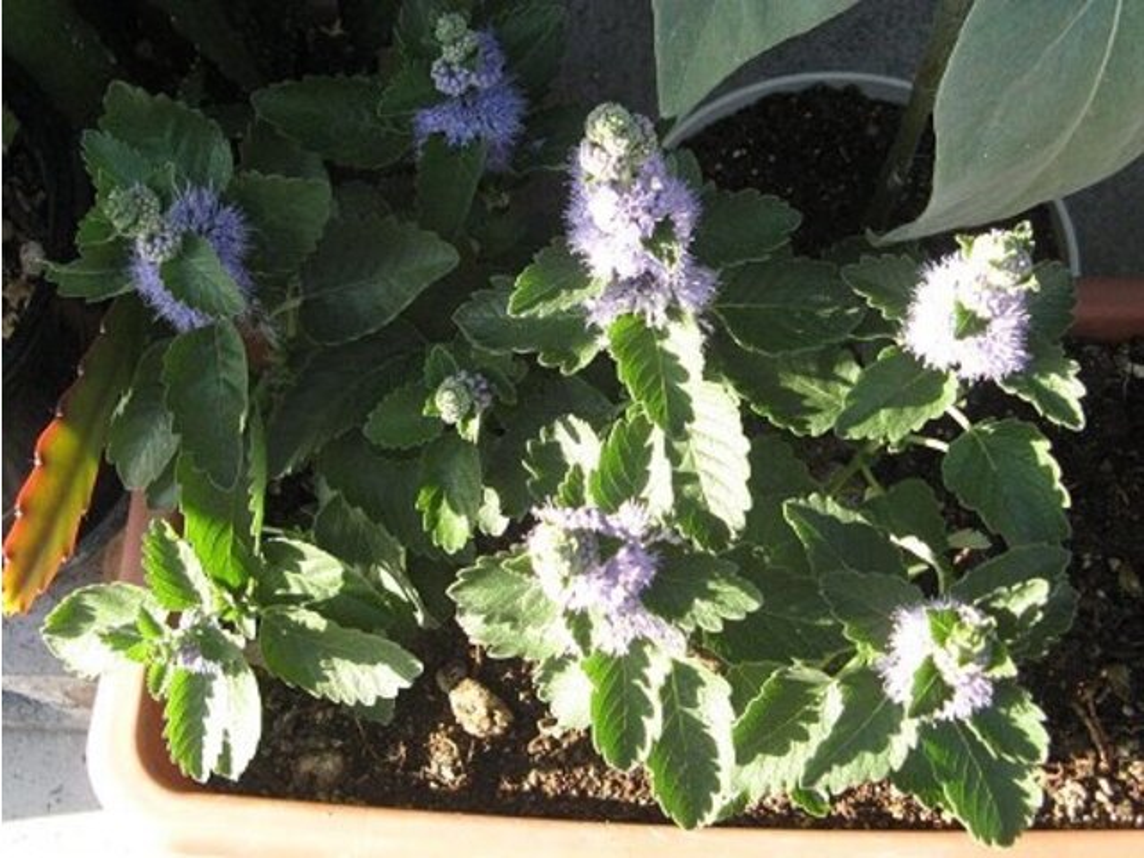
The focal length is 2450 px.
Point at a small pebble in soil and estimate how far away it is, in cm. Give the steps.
Pixel: (474, 703)
Edge pixels: (440, 669), (503, 733)
Apparent span = √((503 - 440)² + (733 - 669)²) = 90 px
True span ≈ 2.6 cm
Distance from the camera = focal length × true span / apparent span = 2450 × 2.6 / 90 = 70.8 cm
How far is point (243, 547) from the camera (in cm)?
63.1
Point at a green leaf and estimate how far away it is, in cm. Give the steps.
Pixel: (692, 746)
Edge pixels: (689, 828), (698, 665)
Apparent span = √((698 - 689)² + (828 - 665)²) = 163 px
True span ≈ 4.0 cm
Distance from the camera = focal length × true span / apparent span = 2450 × 4.0 / 163 = 60.1 cm
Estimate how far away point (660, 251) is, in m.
0.576
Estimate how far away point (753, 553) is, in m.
0.632
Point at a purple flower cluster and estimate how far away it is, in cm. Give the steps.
Pixel: (633, 222)
Edge pixels: (601, 106), (662, 326)
Apparent span = √((662 - 601)² + (326 - 106)²) = 228 px
True span ≈ 5.4 cm
Distance from the camera = focal length × true span / apparent span = 2450 × 5.4 / 228 = 58.0 cm
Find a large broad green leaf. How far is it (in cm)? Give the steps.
Pixel: (210, 399)
Edge pixels: (201, 328), (218, 487)
Apparent span = √((218 - 201)² + (487 - 328)²) = 160 px
True span ≈ 3.9 cm
Distance from the camera = focal length × true span / apparent span = 2450 × 3.9 / 160 = 59.7 cm
